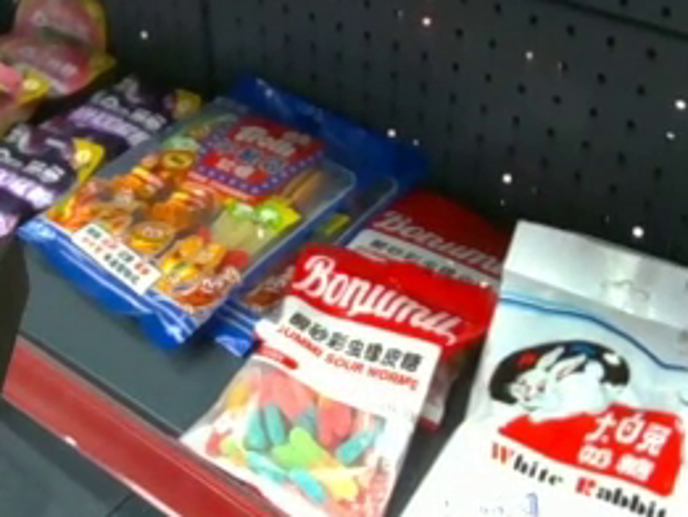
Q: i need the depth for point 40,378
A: 0.523m.
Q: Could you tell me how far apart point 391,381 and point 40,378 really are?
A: 0.222m.
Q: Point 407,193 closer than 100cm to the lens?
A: Yes.
